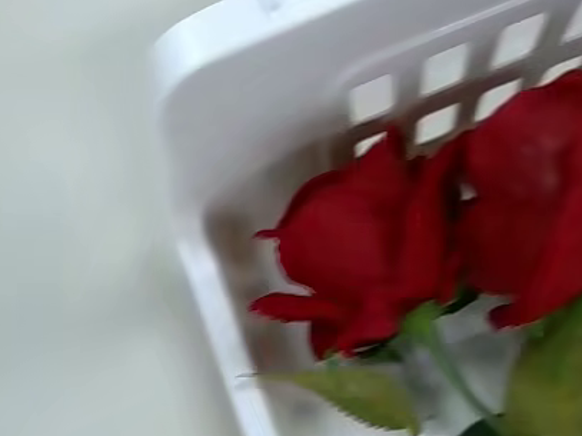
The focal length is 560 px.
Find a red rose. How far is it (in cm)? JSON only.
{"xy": [365, 245], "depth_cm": 16.8}
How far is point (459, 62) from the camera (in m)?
0.180
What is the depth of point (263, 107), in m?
0.175
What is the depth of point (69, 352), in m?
0.265
